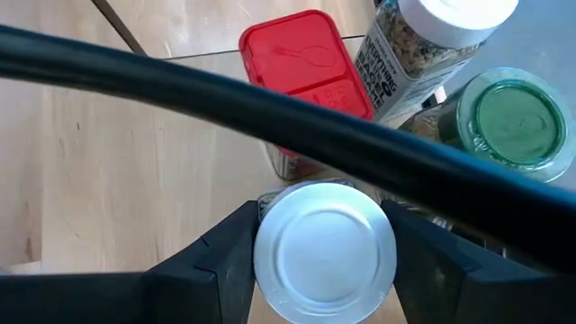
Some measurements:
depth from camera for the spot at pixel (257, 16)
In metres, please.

0.263 m.

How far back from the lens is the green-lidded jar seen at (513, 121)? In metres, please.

0.095 m.

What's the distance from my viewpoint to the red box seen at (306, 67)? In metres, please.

0.119 m.

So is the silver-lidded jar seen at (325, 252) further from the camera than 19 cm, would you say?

No.

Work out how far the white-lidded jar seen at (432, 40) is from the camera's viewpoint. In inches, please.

4.5 in.

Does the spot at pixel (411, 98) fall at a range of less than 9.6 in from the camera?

Yes.

